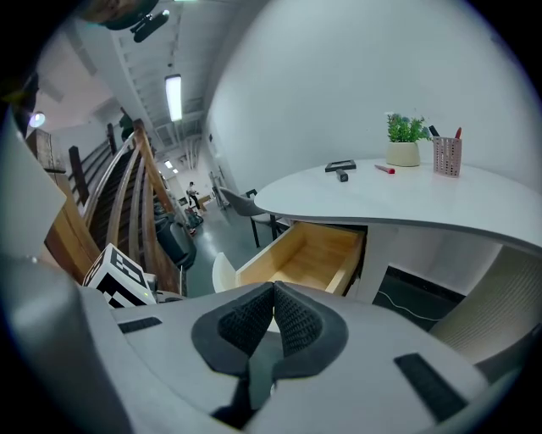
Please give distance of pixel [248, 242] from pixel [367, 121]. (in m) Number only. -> 1.725
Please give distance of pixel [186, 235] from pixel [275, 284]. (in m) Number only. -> 2.272
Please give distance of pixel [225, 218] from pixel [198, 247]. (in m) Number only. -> 1.143
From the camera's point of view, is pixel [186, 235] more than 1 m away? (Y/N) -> Y
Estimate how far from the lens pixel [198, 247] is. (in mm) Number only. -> 2053
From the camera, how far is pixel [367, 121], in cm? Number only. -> 46.3
